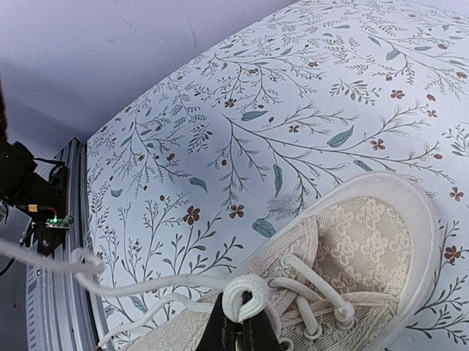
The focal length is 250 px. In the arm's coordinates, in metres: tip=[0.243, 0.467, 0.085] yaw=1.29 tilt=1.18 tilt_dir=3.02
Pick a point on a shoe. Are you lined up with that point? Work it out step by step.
Shoe: pixel (347, 270)
Going straight down, the gripper lands at: (280, 319)
Gap right in the image ≈ 0.047 m
Gap up in the image ≈ 0.016 m
Image right, in the arm's axes = (cos(yaw), sin(yaw)) = (cos(1.29), sin(1.29)) = (0.277, 0.961)
Image up, in the arm's axes = (-sin(yaw), cos(yaw)) = (-0.961, 0.277)
Move = gap right × image right + gap up × image up = 0.047 × (0.277, 0.961) + 0.016 × (-0.961, 0.277) = (-0.002, 0.050) m
Target = tip + move = (0.243, 0.467) + (-0.002, 0.050) = (0.241, 0.517) m
Length of the move = √((-0.002)² + 0.050²) = 0.050 m
Lined up (within 0.02 m)? 0.050 ≥ 0.02, so no
